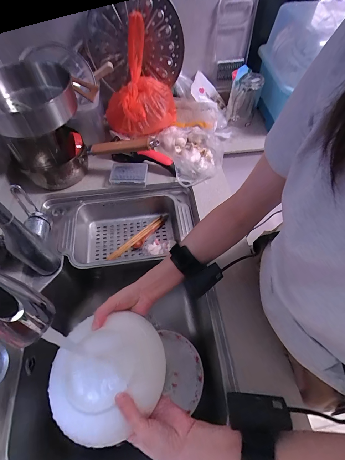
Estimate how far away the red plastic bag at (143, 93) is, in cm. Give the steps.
Edges: (129, 15), (172, 125)
Real size ≈ 30.9 cm
Size in pixels = √((172 − 129)² + (125 − 15)²) = 118 px
Focal length ≈ 230 px
Distance from the camera = focal length × real size ÷ size in pixels = 230 × 30.9 ÷ 118 = 60.2 cm
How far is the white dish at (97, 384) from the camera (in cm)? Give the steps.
Edges: (111, 314), (111, 446)
Real size ≈ 19.4 cm
Size in pixels = 446 − 314 = 132 px
Distance from the camera = focal length × real size ÷ size in pixels = 230 × 19.4 ÷ 132 = 33.8 cm
